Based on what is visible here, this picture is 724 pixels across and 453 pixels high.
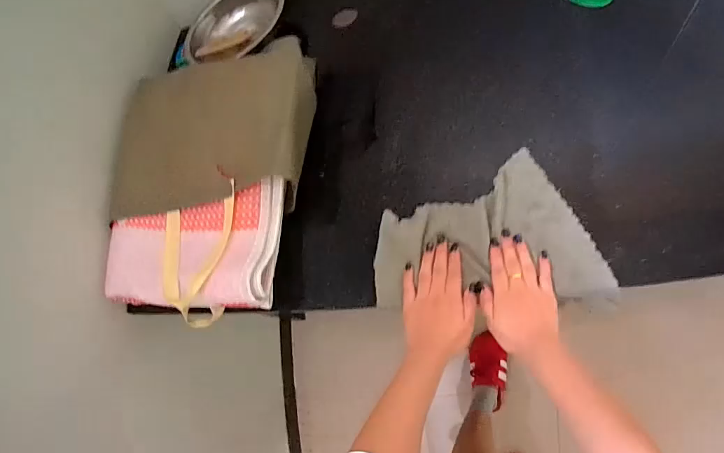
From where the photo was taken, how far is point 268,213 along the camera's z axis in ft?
1.923

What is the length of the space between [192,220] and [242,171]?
0.380ft

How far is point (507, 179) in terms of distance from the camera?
0.540 meters

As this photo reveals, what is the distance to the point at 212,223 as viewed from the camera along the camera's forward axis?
60.8 centimetres

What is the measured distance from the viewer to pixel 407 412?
0.387 meters

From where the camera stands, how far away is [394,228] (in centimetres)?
56.7

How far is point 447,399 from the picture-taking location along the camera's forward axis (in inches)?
82.27

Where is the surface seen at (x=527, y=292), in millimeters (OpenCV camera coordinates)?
(196, 80, 486)

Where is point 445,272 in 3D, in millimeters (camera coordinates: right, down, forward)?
(104, 58, 532)

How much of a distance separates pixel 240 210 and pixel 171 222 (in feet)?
0.422

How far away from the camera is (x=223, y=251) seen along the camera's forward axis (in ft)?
1.907

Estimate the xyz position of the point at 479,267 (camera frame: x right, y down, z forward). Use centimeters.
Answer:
(14.5, 5.1, 52.1)

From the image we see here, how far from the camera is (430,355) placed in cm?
45.3

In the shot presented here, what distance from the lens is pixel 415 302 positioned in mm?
519
